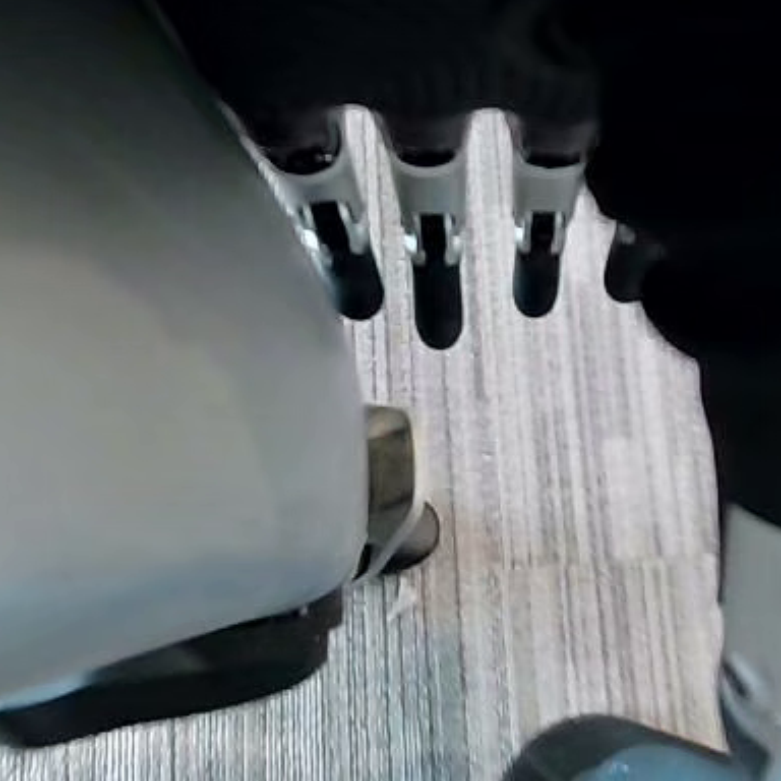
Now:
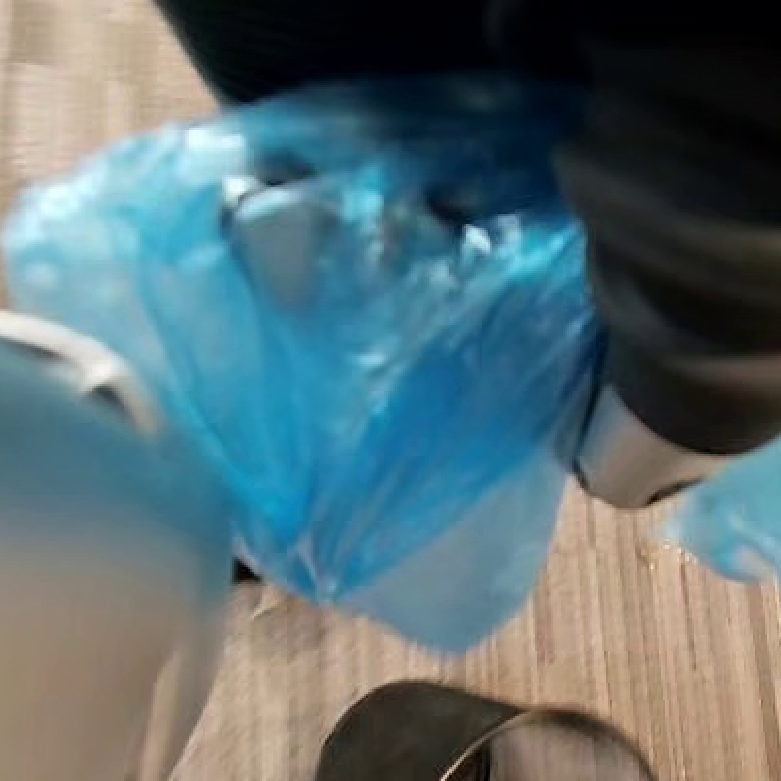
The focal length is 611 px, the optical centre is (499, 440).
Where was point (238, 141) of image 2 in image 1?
moved
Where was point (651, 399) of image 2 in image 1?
on the gripper
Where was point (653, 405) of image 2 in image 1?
on the gripper
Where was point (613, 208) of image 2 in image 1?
on the gripper
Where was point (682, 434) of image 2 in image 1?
on the gripper
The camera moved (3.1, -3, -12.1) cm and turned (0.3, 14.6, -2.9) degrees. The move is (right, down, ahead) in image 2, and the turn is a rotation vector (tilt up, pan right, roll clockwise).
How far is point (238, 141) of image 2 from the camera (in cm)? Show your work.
Match in image 1: it moved, so can't triangulate
Depth ~ 7.1 cm
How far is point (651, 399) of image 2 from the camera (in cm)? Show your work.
Match in image 1: it moves with the camera, so can't triangulate
Depth ~ 7.0 cm
